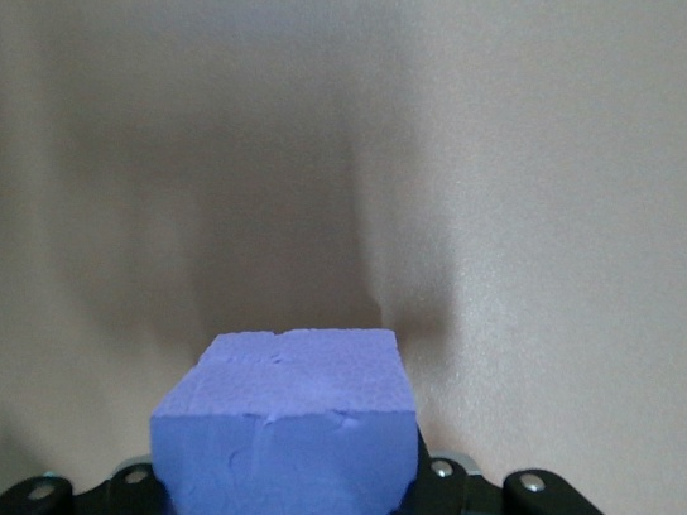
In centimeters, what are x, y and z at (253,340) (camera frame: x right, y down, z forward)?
(-2.7, 2.4, 14.5)

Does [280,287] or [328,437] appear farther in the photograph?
[280,287]

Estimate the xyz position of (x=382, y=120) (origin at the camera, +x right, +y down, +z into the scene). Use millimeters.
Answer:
(13, -47, 166)

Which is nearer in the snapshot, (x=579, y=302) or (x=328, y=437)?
(x=328, y=437)

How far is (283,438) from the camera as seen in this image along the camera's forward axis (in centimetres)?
10.1

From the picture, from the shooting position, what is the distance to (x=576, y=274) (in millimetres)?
170

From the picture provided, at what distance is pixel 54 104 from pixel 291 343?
120 mm

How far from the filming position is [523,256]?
0.170 m

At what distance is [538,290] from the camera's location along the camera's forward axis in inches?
6.74

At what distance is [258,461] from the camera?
0.101 meters

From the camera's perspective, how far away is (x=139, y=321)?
0.579 ft

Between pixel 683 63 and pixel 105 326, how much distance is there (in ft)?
0.723

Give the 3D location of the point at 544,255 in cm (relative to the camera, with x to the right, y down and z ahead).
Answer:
(7.0, -0.1, 17.0)

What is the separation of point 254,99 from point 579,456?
6.76 inches

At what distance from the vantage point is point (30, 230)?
17.4 centimetres

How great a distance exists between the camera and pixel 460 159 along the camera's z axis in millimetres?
167

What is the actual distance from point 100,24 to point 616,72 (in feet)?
0.582

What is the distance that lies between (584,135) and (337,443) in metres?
0.132

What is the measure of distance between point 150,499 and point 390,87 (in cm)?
13.7

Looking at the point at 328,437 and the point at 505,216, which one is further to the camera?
the point at 505,216

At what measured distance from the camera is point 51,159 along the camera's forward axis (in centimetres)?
17.1
